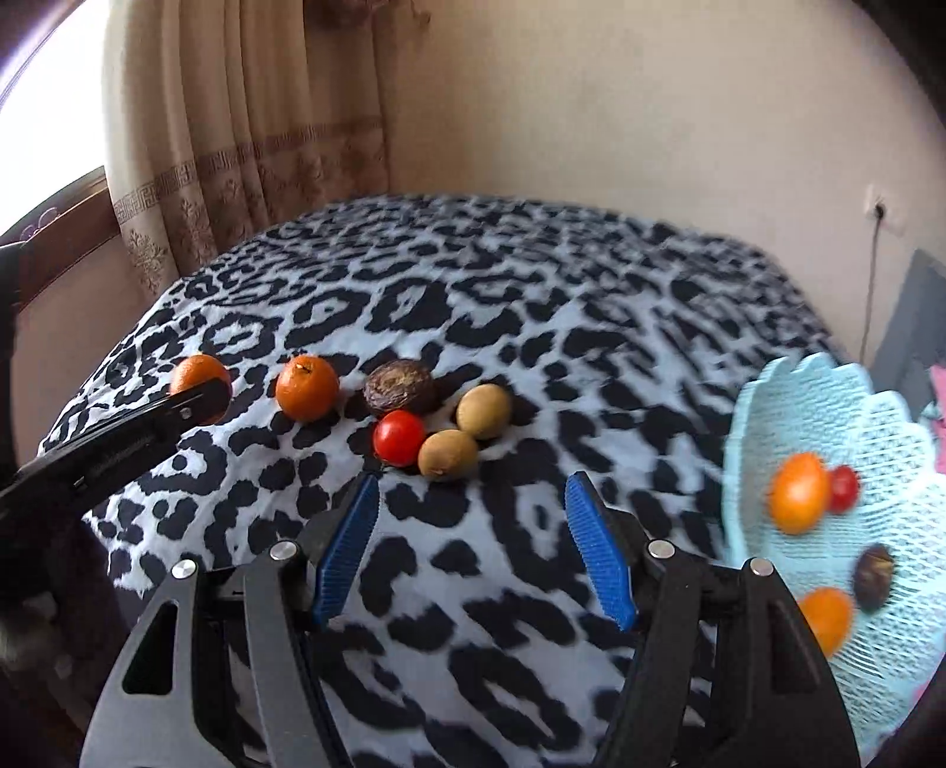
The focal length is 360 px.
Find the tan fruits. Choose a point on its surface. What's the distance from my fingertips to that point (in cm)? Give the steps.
Where the fingertips would meet: pixel (471, 487), depth ≈ 12.9 cm
Tan fruits: pixel (447, 454), depth ≈ 16.2 cm
Forward = object depth − fingertip depth = 16.2 − 12.9 = 3.3 cm
Right of the fingertips ≈ -1.0 cm
Down from the fingertips ≈ -0.6 cm
Total distance = √(forward² + right² + down²) = √(3.3² + (-1.0)² + (-0.6)²) = 3.5 cm
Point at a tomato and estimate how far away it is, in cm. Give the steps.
Pixel: (400, 437)
Opposite edges: (390, 466), (406, 410)
Apparent size = √((406 − 390)² + (466 − 410)²) = 58 px
Physical size ≈ 2.8 cm
Distance = focal length × physical size / apparent size = 360 × 2.8 / 58 = 17.4 cm
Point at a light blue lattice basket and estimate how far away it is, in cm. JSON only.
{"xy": [762, 425], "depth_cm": 13.8}
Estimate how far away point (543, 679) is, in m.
0.104
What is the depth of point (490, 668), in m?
0.109
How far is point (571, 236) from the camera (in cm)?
36.7
